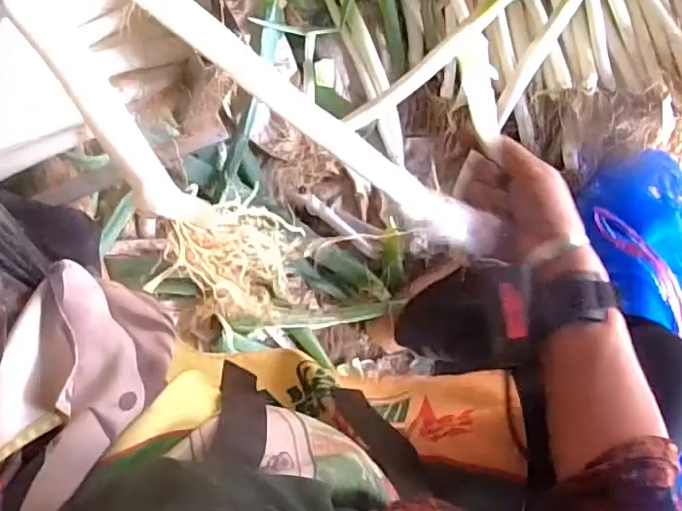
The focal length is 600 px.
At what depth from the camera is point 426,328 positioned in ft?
2.391

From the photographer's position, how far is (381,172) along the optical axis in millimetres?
399

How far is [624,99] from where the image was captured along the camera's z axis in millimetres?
767

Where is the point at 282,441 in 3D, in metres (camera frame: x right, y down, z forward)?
(-0.036, 0.120, 0.376)

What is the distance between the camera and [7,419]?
0.286 meters

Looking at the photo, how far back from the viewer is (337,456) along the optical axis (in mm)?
369

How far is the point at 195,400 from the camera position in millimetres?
374

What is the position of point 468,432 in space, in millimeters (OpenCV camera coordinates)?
(104, 132, 448)

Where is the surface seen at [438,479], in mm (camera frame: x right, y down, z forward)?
(76, 157, 412)

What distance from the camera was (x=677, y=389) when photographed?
1.375 feet

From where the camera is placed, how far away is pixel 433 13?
83.8 cm

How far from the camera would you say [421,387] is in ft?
1.774
